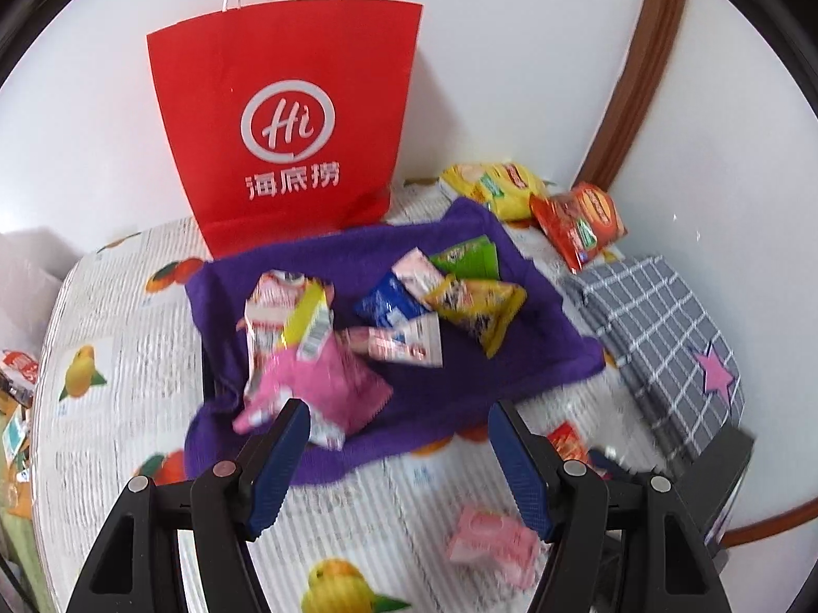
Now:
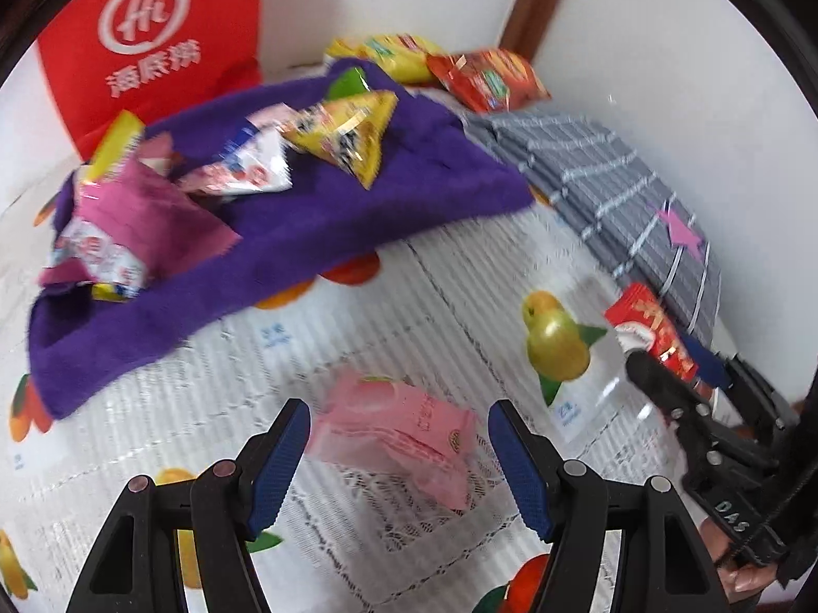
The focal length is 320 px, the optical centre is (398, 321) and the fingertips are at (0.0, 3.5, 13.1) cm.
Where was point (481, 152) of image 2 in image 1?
[574, 331]
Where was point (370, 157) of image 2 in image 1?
[496, 336]
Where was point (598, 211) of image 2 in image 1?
[651, 377]
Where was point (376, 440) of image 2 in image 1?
[489, 553]
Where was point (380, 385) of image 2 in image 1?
[490, 516]
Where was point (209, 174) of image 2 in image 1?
[374, 338]
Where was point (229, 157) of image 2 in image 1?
[391, 323]
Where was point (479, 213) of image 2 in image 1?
[565, 382]
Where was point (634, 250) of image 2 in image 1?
[672, 409]
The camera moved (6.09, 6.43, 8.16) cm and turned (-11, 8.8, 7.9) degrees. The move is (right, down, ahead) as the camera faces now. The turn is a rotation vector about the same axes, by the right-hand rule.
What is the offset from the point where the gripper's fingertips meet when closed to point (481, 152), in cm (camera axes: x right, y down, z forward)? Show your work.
Same point in image 1: (574, 331)
Lens distortion: too large to triangulate
Depth ≈ 21.2 cm
Right of the camera ≈ 6.3 cm
Down from the camera ≈ -12.8 cm
Offset = (right, down, depth) - fingertips = (6.3, -12.8, 21.2) - (0.0, 3.5, 13.1) = (6.3, -16.3, 8.1) cm
Is that point where the fingertips would close? no
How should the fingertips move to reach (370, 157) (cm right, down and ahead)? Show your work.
Same point in image 1: (496, 336)
Lens distortion: too large to triangulate
Depth ≈ 20.0 cm
Right of the camera ≈ -1.9 cm
Down from the camera ≈ -11.3 cm
Offset = (right, down, depth) - fingertips = (-1.9, -11.3, 20.0) - (0.0, 3.5, 13.1) = (-1.9, -14.8, 6.9) cm
Is that point where the fingertips would close? no
